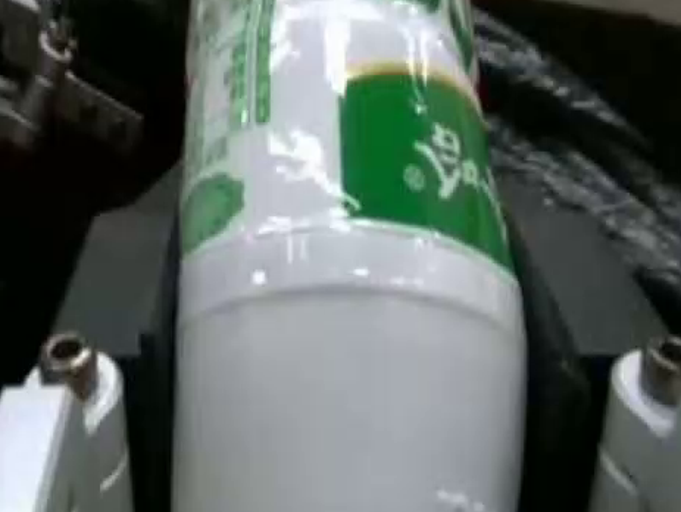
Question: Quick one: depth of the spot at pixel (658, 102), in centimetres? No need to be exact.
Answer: 44 centimetres.

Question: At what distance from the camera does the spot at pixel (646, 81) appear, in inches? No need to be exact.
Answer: 17 inches.

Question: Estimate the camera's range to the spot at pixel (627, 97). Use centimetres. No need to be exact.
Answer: 45 centimetres.

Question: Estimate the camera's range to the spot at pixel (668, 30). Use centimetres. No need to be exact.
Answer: 42 centimetres.

